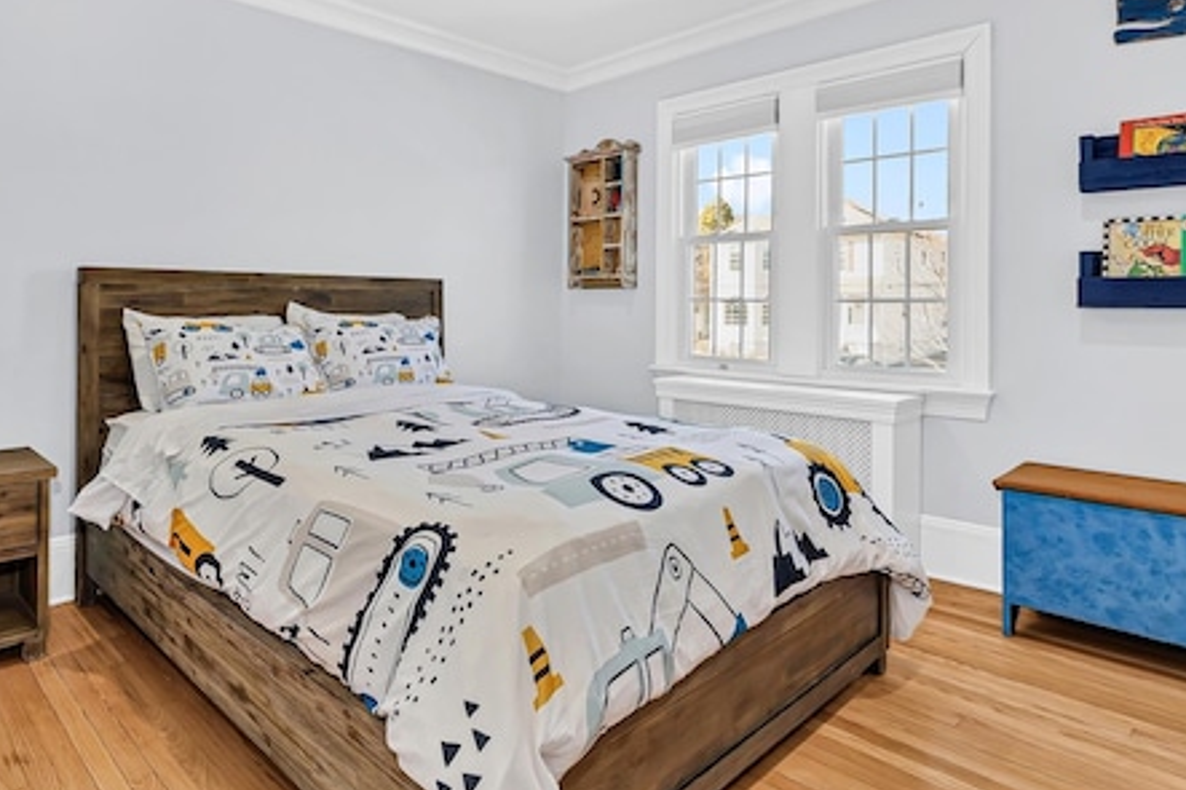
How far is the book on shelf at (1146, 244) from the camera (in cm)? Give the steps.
Opposite edges: (1102, 246), (1181, 246)
Real span ≈ 27.1 cm
Apparent span = 1181 − 1102 = 79 px
Focal length ≈ 800 px
Distance from the camera = focal length × real span / apparent span = 800 × 27.1 / 79 = 274.4 cm
